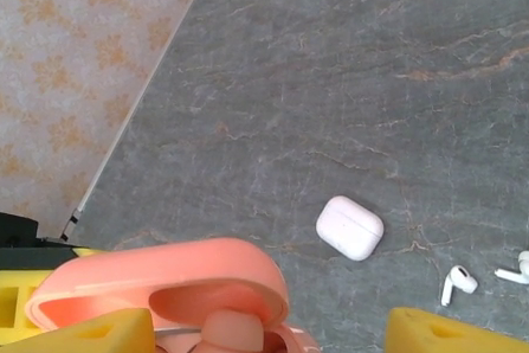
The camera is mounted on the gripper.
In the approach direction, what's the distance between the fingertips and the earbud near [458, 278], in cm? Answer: 20.7 centimetres.
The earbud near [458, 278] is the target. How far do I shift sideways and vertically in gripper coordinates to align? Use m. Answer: Right 0.146 metres and down 0.168 metres.
